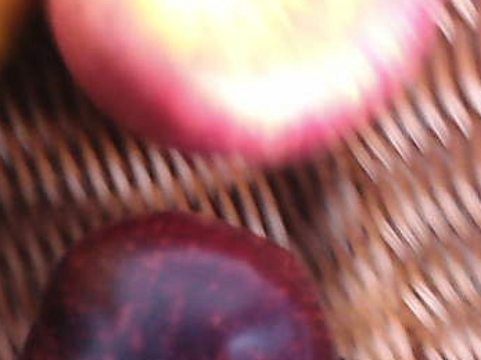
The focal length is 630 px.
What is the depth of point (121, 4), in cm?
9.7
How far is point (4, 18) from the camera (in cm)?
12.4
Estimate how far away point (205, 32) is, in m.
0.097
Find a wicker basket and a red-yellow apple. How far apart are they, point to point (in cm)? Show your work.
Wicker basket: pixel (451, 229), depth ≈ 14.3 cm
Red-yellow apple: pixel (244, 24), depth ≈ 9.7 cm
Offset across the image ≈ 6.1 cm
Depth offset = 14.3 − 9.7 = 4.6 cm
Distance = √(offset across the image² + depth offset²) = √(6.1² + 4.6²) = 7.6 cm
